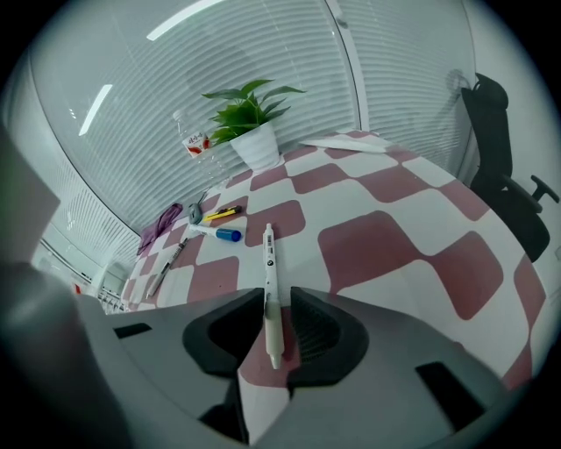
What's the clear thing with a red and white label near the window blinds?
A plastic bottle
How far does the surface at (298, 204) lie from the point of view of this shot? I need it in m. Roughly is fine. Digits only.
0.18
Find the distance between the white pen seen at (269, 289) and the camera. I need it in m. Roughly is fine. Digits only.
0.11
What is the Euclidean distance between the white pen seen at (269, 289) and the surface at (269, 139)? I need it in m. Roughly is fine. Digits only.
0.28
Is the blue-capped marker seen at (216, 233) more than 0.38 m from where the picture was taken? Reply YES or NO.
NO
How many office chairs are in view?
One
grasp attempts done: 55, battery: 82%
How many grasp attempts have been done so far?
55 grasp attempts
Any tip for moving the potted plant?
Grip it by the pot rather than the leaves, and keep it upright.
